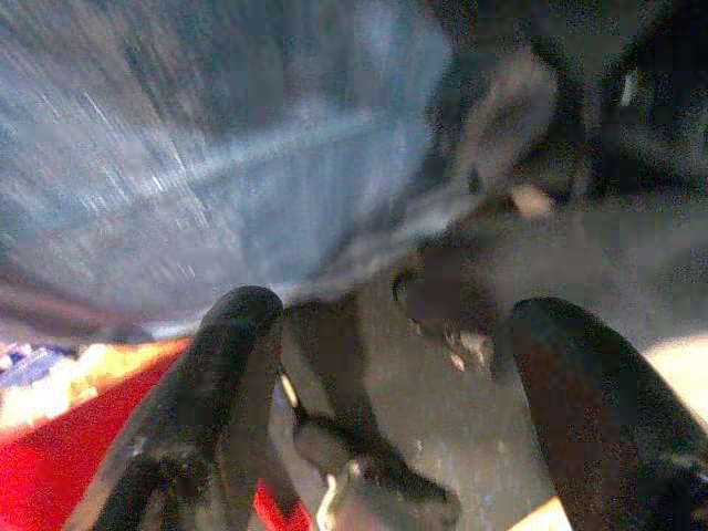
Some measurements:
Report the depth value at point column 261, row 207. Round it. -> 25 cm.
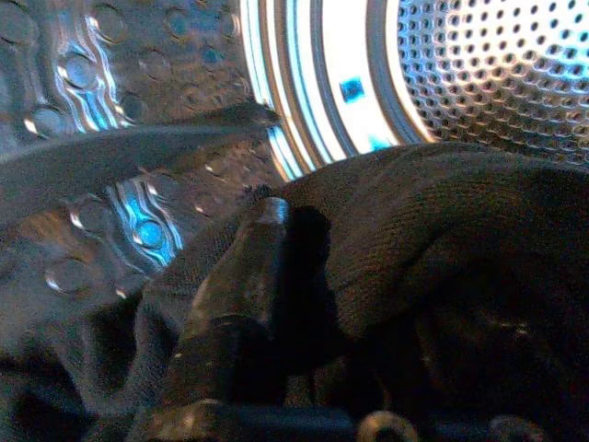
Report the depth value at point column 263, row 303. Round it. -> 6 cm.
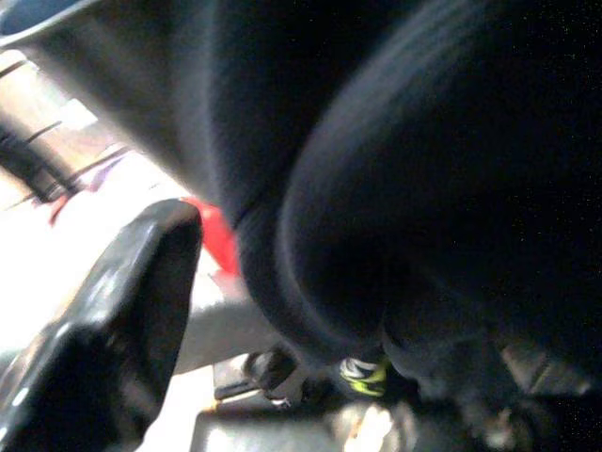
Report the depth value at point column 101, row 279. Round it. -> 6 cm.
